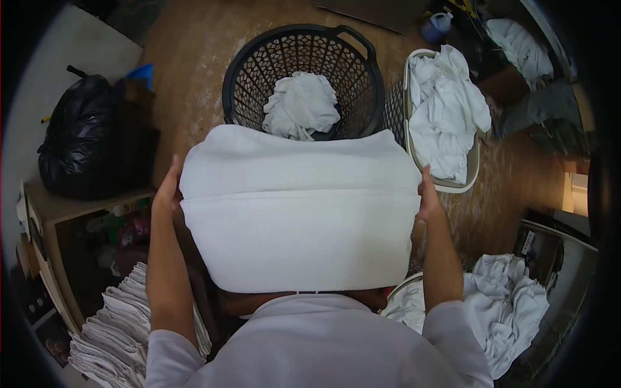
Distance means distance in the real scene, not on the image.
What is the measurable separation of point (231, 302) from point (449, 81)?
0.781 meters

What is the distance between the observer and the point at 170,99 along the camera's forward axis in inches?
30.94

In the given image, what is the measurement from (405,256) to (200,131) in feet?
3.209

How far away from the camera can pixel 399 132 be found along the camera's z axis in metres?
0.546

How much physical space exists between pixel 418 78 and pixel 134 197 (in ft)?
4.272

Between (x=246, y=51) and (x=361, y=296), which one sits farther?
(x=246, y=51)

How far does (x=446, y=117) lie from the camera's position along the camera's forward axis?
402 mm

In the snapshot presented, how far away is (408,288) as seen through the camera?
54.4 cm

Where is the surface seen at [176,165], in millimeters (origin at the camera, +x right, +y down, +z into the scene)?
(-286, -70, 386)

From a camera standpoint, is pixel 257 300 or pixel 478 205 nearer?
pixel 257 300

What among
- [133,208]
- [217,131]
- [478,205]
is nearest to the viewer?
[217,131]

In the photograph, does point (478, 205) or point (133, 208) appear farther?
point (478, 205)

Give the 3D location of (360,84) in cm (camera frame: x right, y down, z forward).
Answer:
(20.1, -37.9, 57.2)

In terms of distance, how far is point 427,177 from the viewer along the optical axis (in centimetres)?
41.8

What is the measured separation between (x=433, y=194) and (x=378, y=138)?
193 millimetres

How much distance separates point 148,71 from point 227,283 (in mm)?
1174

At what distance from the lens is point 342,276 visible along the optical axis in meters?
0.352

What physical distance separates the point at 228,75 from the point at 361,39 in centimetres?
40.5

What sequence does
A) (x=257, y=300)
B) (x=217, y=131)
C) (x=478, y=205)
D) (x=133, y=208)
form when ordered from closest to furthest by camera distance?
(x=257, y=300), (x=217, y=131), (x=133, y=208), (x=478, y=205)

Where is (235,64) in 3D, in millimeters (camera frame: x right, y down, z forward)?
(-193, -387, 463)

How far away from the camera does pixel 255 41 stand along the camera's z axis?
0.444 metres

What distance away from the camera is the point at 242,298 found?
37.3 centimetres

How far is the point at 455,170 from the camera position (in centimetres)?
46.4
